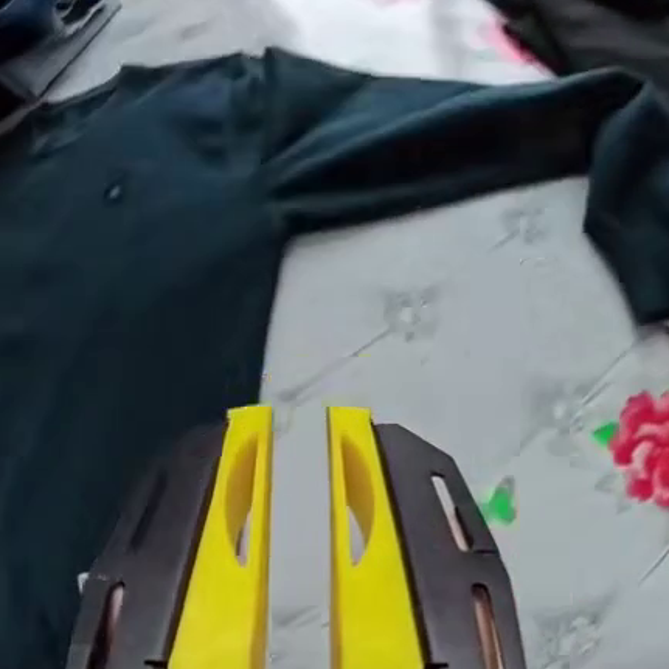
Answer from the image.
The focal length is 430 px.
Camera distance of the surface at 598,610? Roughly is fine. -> Roughly 21 cm from the viewpoint.
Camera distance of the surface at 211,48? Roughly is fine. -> Roughly 46 cm from the viewpoint.
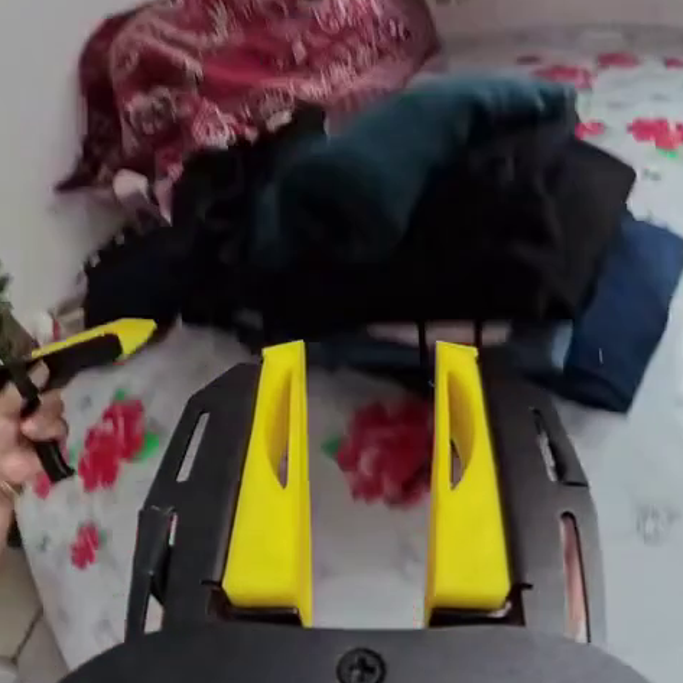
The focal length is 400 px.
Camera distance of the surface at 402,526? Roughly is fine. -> Roughly 44 cm from the viewpoint.
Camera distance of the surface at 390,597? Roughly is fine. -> Roughly 40 cm from the viewpoint.
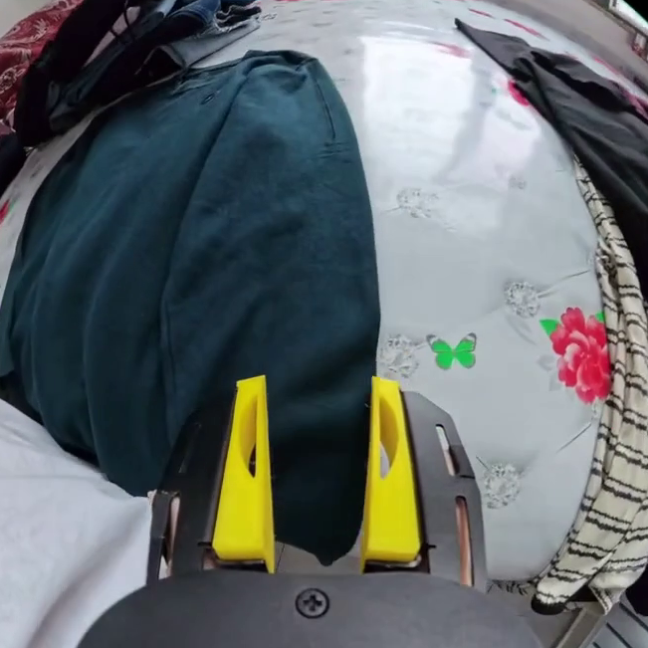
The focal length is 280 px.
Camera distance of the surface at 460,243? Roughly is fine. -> Roughly 22 cm from the viewpoint.
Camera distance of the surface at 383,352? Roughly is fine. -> Roughly 20 cm from the viewpoint.
